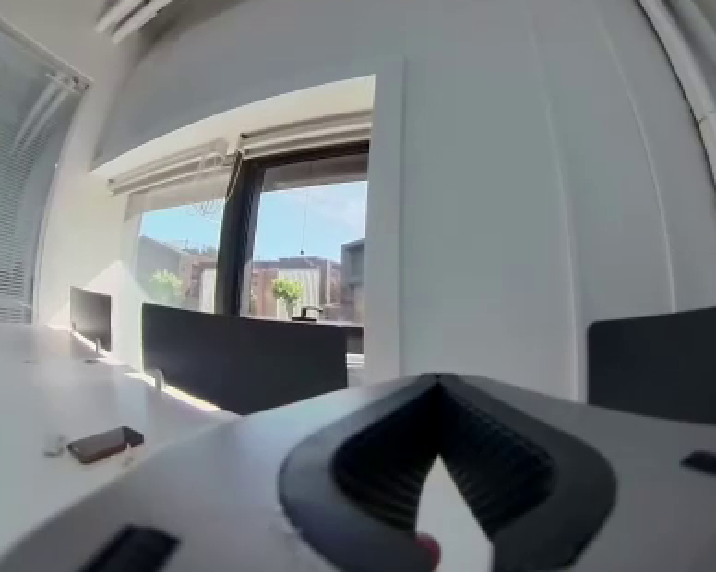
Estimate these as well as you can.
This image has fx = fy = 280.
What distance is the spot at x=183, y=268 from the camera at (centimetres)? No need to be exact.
142
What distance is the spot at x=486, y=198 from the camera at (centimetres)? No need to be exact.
64
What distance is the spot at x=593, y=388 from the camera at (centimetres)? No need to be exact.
34
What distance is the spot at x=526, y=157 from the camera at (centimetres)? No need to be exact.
59
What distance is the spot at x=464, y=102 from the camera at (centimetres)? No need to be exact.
66
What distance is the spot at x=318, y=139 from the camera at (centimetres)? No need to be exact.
107
